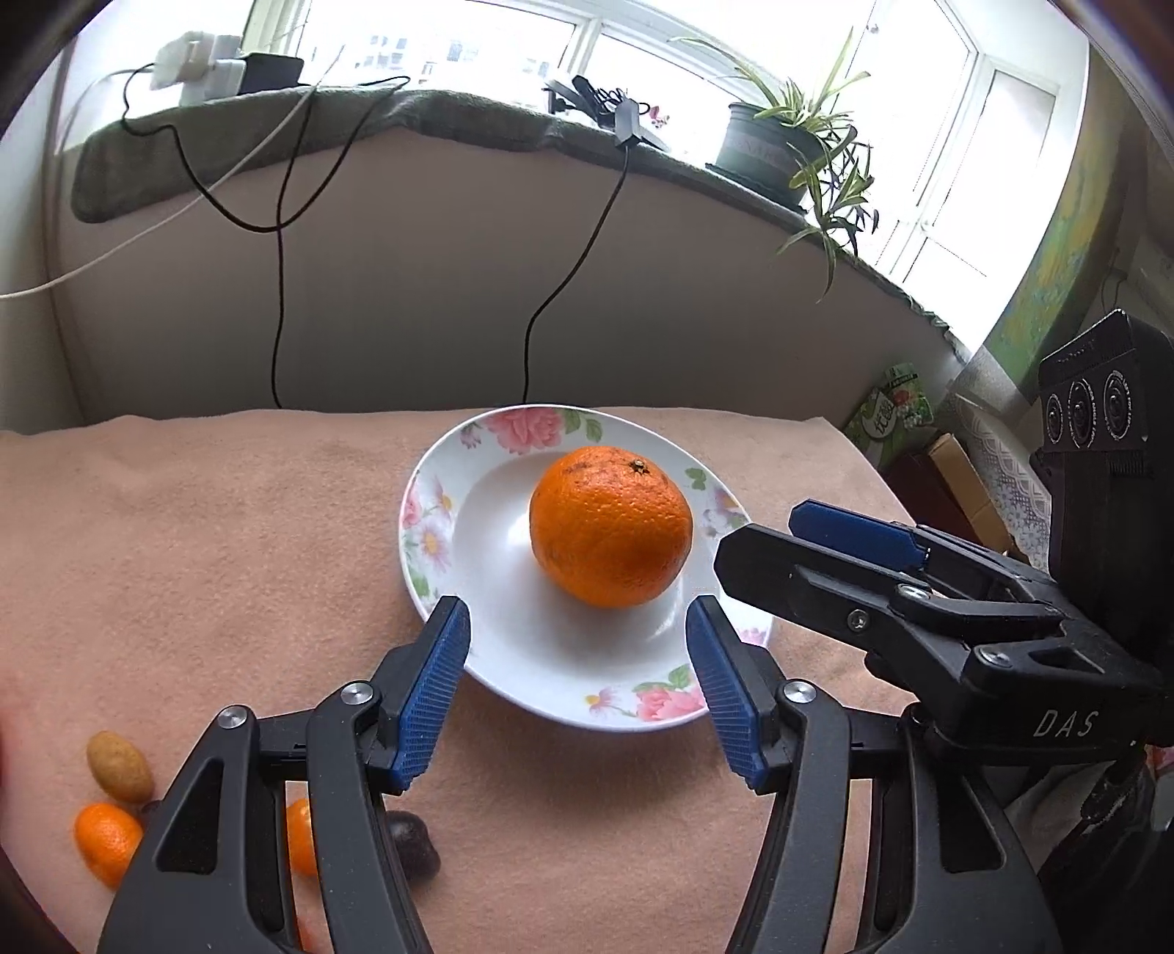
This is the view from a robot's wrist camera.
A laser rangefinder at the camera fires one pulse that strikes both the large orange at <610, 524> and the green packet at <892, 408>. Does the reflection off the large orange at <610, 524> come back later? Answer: no
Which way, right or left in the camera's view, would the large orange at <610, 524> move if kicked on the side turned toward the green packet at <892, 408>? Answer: left
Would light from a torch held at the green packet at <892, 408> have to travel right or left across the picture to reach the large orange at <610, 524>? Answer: left
